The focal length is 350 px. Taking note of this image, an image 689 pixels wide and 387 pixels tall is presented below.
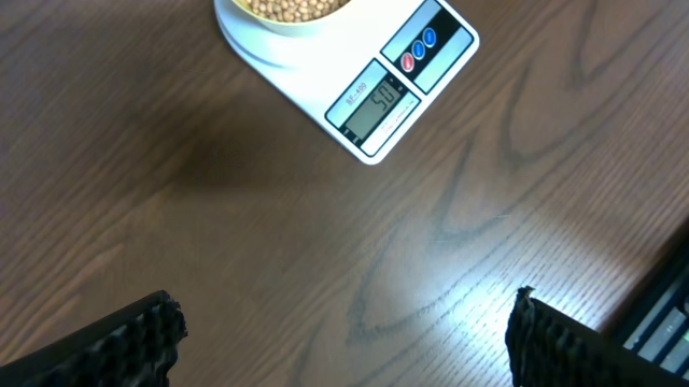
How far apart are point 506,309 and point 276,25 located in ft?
0.977

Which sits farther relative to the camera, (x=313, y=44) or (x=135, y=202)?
(x=135, y=202)

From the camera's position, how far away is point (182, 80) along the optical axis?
1.045 feet

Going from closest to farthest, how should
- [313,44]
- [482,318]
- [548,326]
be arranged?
[548,326] < [313,44] < [482,318]

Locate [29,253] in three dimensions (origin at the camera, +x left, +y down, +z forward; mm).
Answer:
(286, 53, 312)

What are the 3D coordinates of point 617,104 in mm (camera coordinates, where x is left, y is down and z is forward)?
(-247, -82, 316)

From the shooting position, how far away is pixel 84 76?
1.047 ft

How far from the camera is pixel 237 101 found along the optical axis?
12.49 inches

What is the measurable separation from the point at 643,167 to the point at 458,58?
19.6 cm

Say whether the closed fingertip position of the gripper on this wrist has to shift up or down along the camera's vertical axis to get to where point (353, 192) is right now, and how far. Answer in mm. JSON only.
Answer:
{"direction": "up", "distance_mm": 35}

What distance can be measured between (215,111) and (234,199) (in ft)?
0.270

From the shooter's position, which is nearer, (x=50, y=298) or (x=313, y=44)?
(x=313, y=44)

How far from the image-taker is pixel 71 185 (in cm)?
31.5

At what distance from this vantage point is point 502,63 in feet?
1.042

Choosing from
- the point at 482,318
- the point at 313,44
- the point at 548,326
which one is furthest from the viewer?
the point at 482,318

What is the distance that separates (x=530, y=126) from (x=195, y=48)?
1.030 feet

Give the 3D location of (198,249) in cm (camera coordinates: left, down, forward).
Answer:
(13.3, 5.0, 31.1)

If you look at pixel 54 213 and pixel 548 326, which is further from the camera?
pixel 54 213

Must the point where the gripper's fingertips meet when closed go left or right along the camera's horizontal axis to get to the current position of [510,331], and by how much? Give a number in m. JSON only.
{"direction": "right", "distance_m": 0.048}

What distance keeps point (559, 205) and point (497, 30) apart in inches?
6.67

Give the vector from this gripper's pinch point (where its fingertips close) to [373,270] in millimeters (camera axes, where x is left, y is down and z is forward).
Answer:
(-24, 34, 215)

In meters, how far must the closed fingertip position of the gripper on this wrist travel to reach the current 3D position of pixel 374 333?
0.231

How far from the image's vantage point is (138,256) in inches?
12.26

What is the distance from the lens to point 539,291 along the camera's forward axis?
0.309 metres

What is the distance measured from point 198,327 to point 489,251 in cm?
26.7

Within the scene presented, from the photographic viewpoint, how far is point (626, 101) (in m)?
0.316

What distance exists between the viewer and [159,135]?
316 mm
